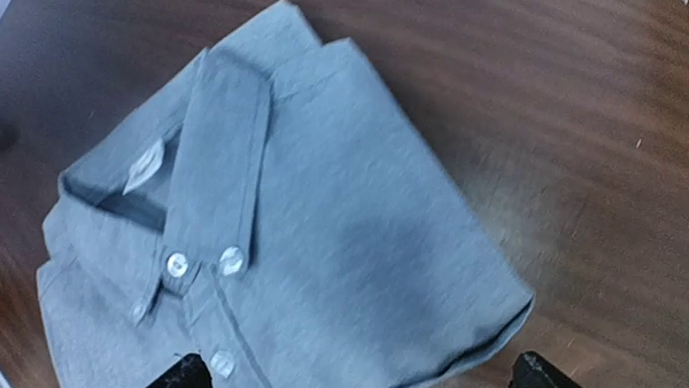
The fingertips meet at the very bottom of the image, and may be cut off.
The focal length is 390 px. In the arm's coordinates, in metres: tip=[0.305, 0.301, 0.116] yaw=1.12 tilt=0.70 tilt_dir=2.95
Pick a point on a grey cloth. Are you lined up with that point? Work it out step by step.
Grey cloth: pixel (370, 292)
Going straight down, the gripper lands at: (390, 345)
Gap right in the picture ≈ -0.009 m
Gap up in the picture ≈ 0.022 m
Picture right, in the arm's axes = (cos(yaw), sin(yaw)) = (cos(1.12), sin(1.12)) = (0.436, 0.900)
Picture up, in the arm's axes = (-sin(yaw), cos(yaw)) = (-0.900, 0.436)
Move = gap right × picture right + gap up × picture up = -0.009 × (0.436, 0.900) + 0.022 × (-0.900, 0.436) = (-0.024, 0.001) m
Target = tip + move = (0.305, 0.301) + (-0.024, 0.001) = (0.281, 0.302) m
Length of the move = √((-0.024)² + 0.001²) = 0.024 m
Lined up (within 0.02 m)? 0.024 ≥ 0.02, so no
